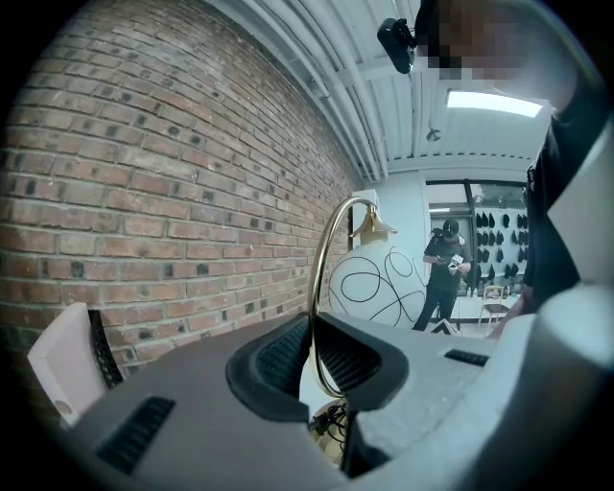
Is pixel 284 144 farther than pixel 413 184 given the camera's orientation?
No

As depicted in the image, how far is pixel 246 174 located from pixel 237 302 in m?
0.506

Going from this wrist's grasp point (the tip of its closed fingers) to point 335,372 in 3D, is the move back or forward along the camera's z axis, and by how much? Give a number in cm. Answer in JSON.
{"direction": "back", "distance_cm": 3.0}

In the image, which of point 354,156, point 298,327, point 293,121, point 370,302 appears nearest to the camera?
point 298,327

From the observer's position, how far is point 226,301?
18.11 inches

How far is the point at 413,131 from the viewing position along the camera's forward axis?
1473 millimetres

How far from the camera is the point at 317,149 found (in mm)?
1009

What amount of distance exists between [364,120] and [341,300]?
1759 mm

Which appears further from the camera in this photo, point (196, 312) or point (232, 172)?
point (232, 172)

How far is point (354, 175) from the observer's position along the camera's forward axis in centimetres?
197.4

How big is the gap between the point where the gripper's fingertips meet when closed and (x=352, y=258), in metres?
0.068

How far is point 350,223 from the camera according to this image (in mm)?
1690

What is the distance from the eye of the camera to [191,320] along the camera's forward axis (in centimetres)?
34.6

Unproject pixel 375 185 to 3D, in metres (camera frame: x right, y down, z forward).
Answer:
(1.253, -1.089, 2.475)

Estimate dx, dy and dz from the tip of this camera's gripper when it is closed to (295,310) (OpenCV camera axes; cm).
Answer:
(-8.9, 33.9, 69.0)

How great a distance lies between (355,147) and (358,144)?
0.169 feet

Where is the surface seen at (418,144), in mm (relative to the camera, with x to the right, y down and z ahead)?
(1658, -1499, 1614)

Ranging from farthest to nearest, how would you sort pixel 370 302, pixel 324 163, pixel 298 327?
pixel 324 163
pixel 370 302
pixel 298 327

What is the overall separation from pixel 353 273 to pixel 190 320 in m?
0.505

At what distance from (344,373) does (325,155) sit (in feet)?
4.503

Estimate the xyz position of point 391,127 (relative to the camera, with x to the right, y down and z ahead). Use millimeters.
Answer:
(1122, -1577, 1482)

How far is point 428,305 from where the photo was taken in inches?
54.11

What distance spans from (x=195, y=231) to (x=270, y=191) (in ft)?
1.218

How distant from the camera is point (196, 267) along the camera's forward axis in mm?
376

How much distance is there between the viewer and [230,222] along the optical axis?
1.571 feet

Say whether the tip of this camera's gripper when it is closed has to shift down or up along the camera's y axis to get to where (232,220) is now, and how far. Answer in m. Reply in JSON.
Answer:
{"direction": "up", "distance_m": 0.138}

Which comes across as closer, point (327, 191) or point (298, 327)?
point (298, 327)
